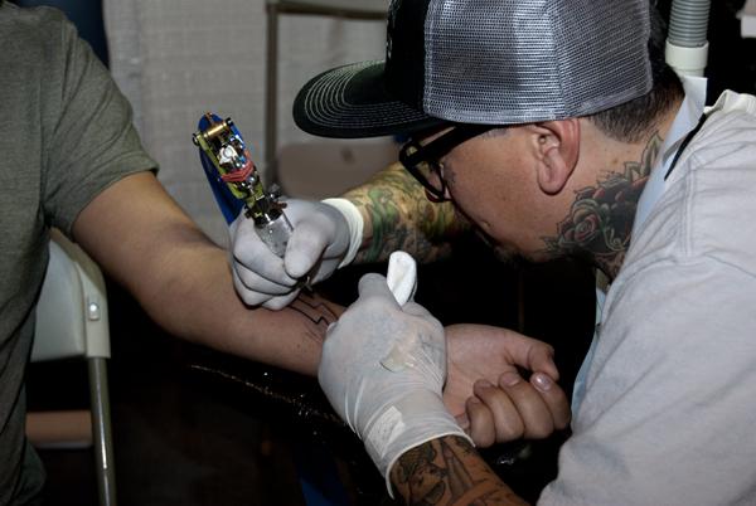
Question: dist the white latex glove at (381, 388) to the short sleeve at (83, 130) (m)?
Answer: 0.39 m

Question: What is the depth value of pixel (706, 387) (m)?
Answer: 1.05 m

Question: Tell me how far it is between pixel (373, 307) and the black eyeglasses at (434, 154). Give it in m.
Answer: 0.15 m

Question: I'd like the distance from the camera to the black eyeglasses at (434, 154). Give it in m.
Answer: 1.23 m

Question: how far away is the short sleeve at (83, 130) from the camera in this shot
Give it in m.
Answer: 1.41 m

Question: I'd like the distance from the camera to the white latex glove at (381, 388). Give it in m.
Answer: 1.23 m

